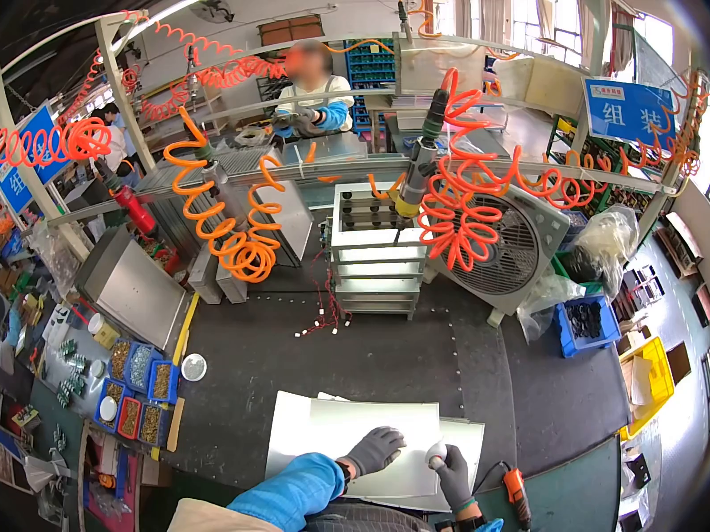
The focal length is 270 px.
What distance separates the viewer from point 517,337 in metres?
0.768

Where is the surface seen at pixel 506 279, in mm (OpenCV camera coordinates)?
(455, 41, 725)

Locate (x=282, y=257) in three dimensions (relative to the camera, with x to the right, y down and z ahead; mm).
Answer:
(-274, -33, 1011)

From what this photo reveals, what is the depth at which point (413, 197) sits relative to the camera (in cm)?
42.4

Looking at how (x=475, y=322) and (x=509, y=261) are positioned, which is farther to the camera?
(x=475, y=322)

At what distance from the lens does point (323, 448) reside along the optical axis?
527 millimetres

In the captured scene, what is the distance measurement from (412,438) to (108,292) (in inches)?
38.67

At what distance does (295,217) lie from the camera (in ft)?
3.353

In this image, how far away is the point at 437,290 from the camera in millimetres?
920

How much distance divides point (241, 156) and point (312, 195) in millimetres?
480

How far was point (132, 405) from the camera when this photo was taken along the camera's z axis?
1.978 ft

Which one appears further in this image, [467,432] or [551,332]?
[551,332]

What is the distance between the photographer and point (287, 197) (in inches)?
39.46

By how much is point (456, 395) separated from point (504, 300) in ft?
1.080

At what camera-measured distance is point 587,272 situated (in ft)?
2.221

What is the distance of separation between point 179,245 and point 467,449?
1256mm

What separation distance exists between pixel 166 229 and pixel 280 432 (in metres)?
0.928

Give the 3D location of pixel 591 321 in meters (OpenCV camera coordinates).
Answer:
(0.910, 0.211, 0.733)

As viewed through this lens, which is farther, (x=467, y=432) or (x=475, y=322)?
(x=475, y=322)

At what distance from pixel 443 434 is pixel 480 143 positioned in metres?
1.727

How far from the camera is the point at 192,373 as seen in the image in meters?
0.731
